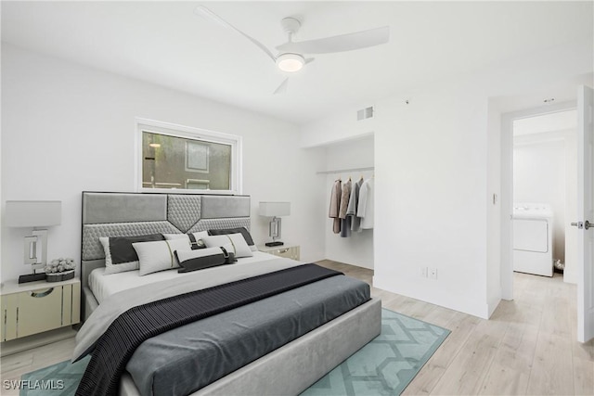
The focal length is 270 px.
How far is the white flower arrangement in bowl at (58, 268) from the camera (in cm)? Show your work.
Opposite edges: (44, 270), (75, 270)
Actual size ~ 26.8 cm
Apparent size = 75 - 44 = 31 px
Distance from the camera = focal length * actual size / apparent size = 270 * 26.8 / 31 = 233.4 cm
